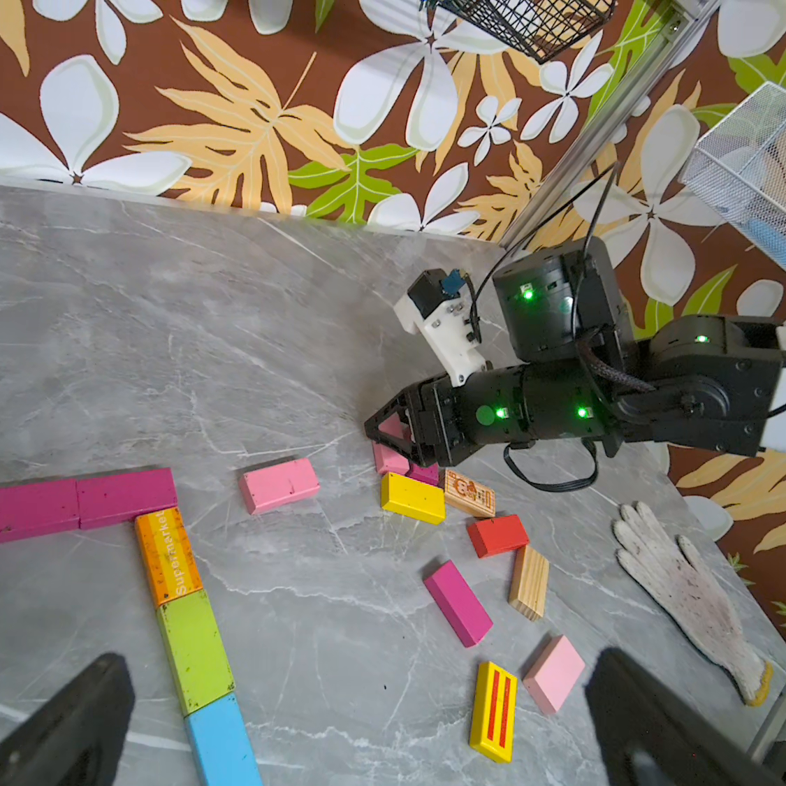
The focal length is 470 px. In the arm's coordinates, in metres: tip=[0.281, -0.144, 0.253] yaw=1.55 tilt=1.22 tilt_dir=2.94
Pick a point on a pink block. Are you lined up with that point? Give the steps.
Pink block: at (447, 586)
Where the gripper would land if lowered straight down: (162, 785)
Gap right in the image: about 0.195 m
Gap up in the image: about 0.131 m
Image right, in the arm's axes = (cos(yaw), sin(yaw)) = (cos(1.55), sin(1.55)) = (0.021, 1.000)
Image up, in the arm's axes = (-sin(yaw), cos(yaw)) = (-1.000, 0.021)
Move = gap right * image right + gap up * image up = 0.195 * (0.021, 1.000) + 0.131 * (-1.000, 0.021) = (-0.127, 0.198) m
New position = tip + move = (0.281, -0.144) + (-0.127, 0.198) = (0.154, 0.054) m
Distance to move = sqrt((-0.127)^2 + 0.198^2) = 0.235 m
Lined up (within 0.02 m)? 0.235 >= 0.02, so no
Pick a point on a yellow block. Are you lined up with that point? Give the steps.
Yellow block: at (414, 499)
Where the gripper would land if lowered straight down: (162, 785)
Gap right in the image: about 0.167 m
Gap up in the image: about 0.202 m
Image right, in the arm's axes = (cos(yaw), sin(yaw)) = (cos(1.55), sin(1.55)) = (0.021, 1.000)
Image up, in the arm's axes = (-sin(yaw), cos(yaw)) = (-1.000, 0.021)
Move = gap right * image right + gap up * image up = 0.167 * (0.021, 1.000) + 0.202 * (-1.000, 0.021) = (-0.198, 0.171) m
New position = tip + move = (0.281, -0.144) + (-0.198, 0.171) = (0.083, 0.027) m
Distance to move = sqrt((-0.198)^2 + 0.171^2) = 0.262 m
Lined up (within 0.02 m)? 0.262 >= 0.02, so no
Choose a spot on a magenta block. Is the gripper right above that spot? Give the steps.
Magenta block: at (117, 499)
Where the gripper would land if lowered straight down: (162, 785)
Gap right in the image: about -0.069 m
Gap up in the image: about 0.141 m
Image right, in the arm's axes = (cos(yaw), sin(yaw)) = (cos(1.55), sin(1.55)) = (0.021, 1.000)
Image up, in the arm's axes = (-sin(yaw), cos(yaw)) = (-1.000, 0.021)
Move = gap right * image right + gap up * image up = -0.069 * (0.021, 1.000) + 0.141 * (-1.000, 0.021) = (-0.142, -0.066) m
New position = tip + move = (0.281, -0.144) + (-0.142, -0.066) = (0.139, -0.210) m
Distance to move = sqrt((-0.142)^2 + (-0.066)^2) = 0.157 m
Lined up (within 0.02 m)? 0.157 >= 0.02, so no
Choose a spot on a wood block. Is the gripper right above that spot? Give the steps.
Wood block: at (163, 536)
Where the gripper would land if lowered straight down: (162, 785)
Gap right in the image: about -0.035 m
Gap up in the image: about 0.123 m
Image right, in the arm's axes = (cos(yaw), sin(yaw)) = (cos(1.55), sin(1.55)) = (0.021, 1.000)
Image up, in the arm's axes = (-sin(yaw), cos(yaw)) = (-1.000, 0.021)
Move = gap right * image right + gap up * image up = -0.035 * (0.021, 1.000) + 0.123 * (-1.000, 0.021) = (-0.124, -0.032) m
New position = tip + move = (0.281, -0.144) + (-0.124, -0.032) = (0.157, -0.176) m
Distance to move = sqrt((-0.124)^2 + (-0.032)^2) = 0.128 m
Lined up (within 0.02 m)? 0.128 >= 0.02, so no
